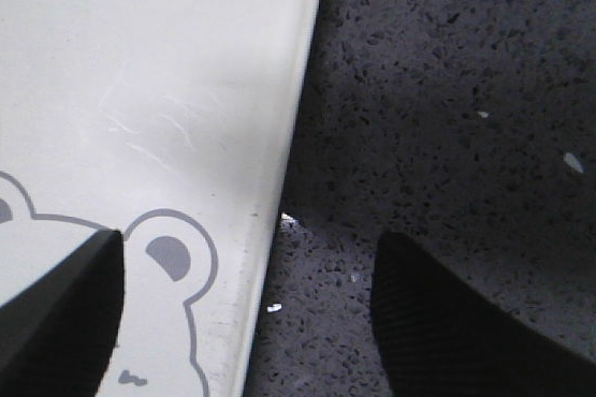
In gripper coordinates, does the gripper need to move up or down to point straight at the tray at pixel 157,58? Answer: Up.
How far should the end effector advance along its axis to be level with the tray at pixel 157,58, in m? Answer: 0.071 m.
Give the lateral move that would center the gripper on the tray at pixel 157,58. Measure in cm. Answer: Left by 3.1 cm.
